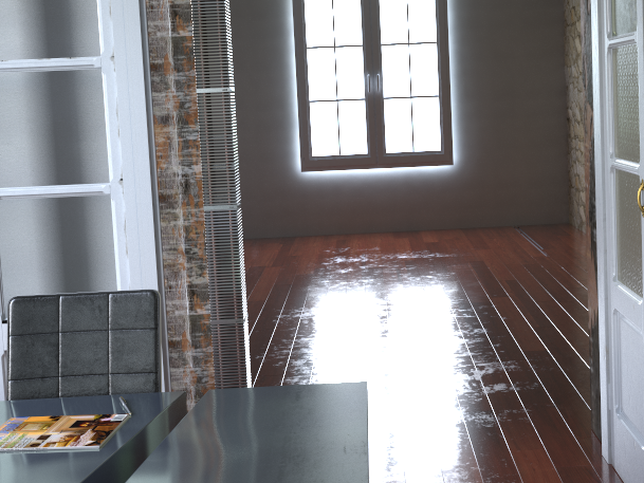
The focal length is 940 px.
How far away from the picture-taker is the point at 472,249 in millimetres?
8476

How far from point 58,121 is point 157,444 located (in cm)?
160

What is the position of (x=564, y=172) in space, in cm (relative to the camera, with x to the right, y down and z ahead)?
(255, -72, 969)

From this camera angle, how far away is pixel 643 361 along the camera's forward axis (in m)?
3.08

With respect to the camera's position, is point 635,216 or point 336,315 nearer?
point 635,216

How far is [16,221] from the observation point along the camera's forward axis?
367 centimetres

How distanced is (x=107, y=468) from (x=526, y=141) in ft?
26.5

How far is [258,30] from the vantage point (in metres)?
9.60

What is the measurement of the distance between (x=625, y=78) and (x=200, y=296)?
5.39ft

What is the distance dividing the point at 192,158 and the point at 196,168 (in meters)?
0.04

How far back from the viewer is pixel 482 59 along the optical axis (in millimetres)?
9540

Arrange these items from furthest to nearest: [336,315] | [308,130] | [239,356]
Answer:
[308,130]
[336,315]
[239,356]

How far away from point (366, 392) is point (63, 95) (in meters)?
1.79

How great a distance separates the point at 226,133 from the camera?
10.5 ft

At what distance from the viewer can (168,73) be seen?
3.19 m

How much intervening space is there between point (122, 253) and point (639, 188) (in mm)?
1752

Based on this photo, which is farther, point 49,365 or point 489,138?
point 489,138

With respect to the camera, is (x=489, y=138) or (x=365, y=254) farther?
(x=489, y=138)

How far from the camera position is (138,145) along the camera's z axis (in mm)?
3233

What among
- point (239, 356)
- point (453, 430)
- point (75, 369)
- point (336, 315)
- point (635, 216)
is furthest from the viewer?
point (336, 315)

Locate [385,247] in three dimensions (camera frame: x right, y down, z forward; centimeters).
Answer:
(60, 6, 886)

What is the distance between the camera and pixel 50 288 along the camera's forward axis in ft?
12.1

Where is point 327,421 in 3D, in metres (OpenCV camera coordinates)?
(0.02, 0.44, 2.33)
